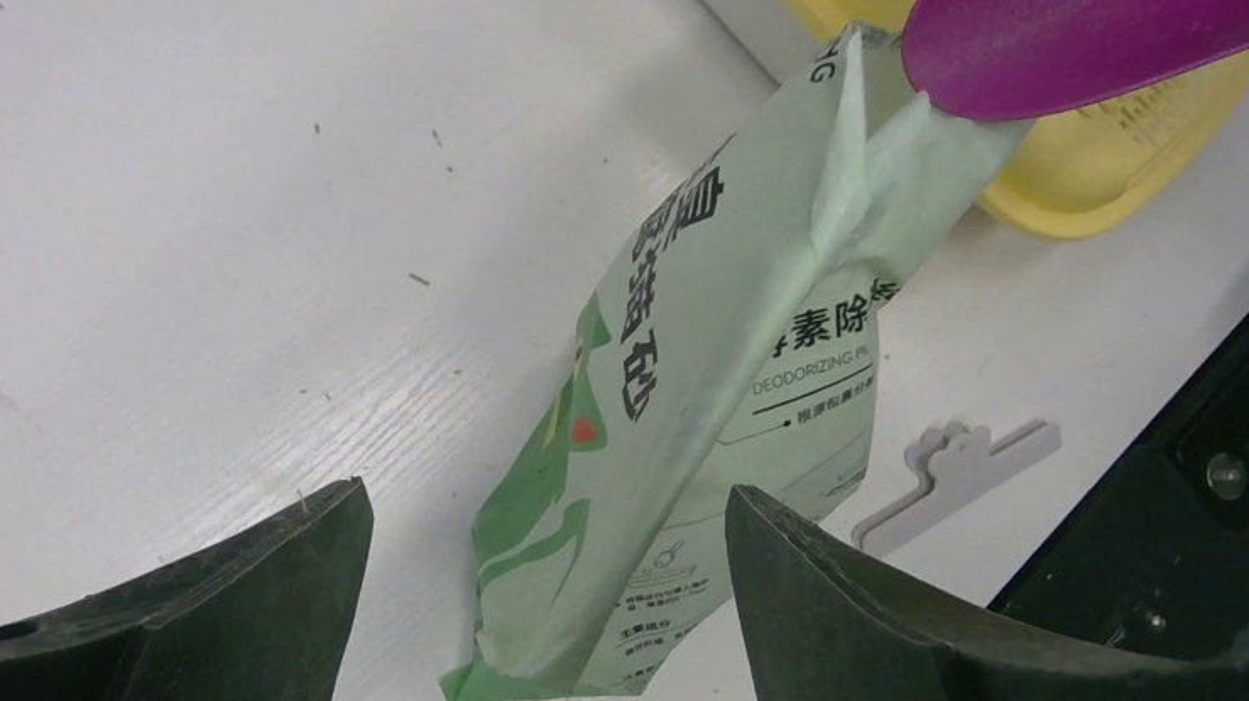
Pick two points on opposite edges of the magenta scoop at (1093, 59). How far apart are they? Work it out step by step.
Actual span ≈ 8.1 cm
Opposite edges: (903, 59), (1216, 59)
Span in pixels = 1216 − 903 = 313 px
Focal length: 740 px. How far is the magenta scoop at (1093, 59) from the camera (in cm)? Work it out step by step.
Depth = focal length × actual span / span in pixels = 740 × 8.1 / 313 = 19.2 cm
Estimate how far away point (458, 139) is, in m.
0.390
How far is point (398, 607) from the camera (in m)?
0.359
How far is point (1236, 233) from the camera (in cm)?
48.9
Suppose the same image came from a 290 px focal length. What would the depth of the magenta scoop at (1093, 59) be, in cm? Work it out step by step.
Depth = focal length × actual span / span in pixels = 290 × 8.1 / 313 = 7.5 cm
